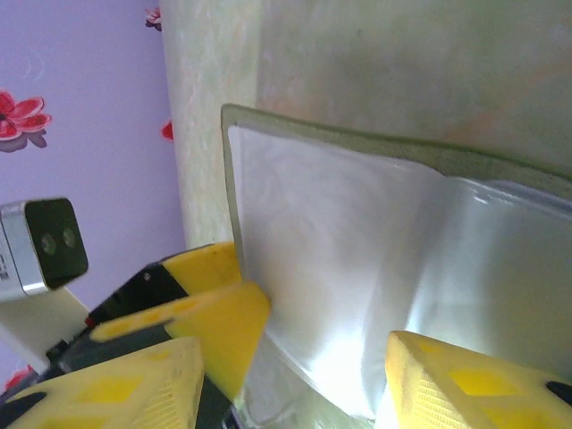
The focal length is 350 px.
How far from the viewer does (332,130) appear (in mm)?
141

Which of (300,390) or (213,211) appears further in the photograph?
(213,211)

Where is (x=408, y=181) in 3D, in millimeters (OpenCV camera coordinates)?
(35, -10, 101)

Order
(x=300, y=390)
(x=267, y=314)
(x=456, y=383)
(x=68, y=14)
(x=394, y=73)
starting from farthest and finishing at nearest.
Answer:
(x=68, y=14) → (x=300, y=390) → (x=267, y=314) → (x=394, y=73) → (x=456, y=383)

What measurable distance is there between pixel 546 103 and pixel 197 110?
1.065 ft

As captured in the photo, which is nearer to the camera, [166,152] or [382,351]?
[382,351]

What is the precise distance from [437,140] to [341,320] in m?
0.069

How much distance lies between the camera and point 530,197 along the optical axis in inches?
2.96

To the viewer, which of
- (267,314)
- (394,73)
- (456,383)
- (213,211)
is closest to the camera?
(456,383)

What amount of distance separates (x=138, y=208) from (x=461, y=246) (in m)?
0.562

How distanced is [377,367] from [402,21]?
11.0cm

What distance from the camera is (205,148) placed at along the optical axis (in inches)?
13.31

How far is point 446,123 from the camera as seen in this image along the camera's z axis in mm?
92

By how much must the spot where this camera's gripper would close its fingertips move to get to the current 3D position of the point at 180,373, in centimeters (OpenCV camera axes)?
(-2.6, -0.1, -1.5)

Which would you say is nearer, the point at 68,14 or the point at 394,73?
the point at 394,73

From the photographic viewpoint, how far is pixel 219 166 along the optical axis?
29.9cm

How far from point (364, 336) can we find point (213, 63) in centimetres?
24.3

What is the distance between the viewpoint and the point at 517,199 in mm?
78

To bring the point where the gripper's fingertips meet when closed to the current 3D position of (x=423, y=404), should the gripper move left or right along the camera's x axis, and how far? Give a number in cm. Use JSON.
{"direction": "right", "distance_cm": 2.6}

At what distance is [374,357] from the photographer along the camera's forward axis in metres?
0.118

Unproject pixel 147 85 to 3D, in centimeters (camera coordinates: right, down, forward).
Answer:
(-22.8, -20.9, 55.7)

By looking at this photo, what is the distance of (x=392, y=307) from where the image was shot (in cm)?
11.0

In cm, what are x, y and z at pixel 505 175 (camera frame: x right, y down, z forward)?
(5.0, -0.9, 8.0)

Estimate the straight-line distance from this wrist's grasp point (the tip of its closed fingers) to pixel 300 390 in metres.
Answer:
0.129

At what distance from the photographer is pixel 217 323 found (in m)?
0.120

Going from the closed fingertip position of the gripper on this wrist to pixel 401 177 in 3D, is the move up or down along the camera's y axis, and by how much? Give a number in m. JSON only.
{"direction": "up", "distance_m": 0.048}
